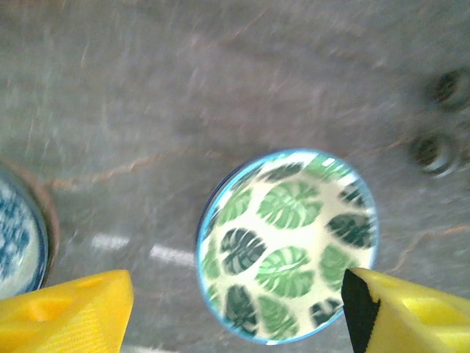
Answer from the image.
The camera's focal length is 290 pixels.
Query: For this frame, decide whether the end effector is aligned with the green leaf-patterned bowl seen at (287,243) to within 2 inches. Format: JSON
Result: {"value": false}
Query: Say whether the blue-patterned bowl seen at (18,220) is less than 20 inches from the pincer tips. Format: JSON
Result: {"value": true}
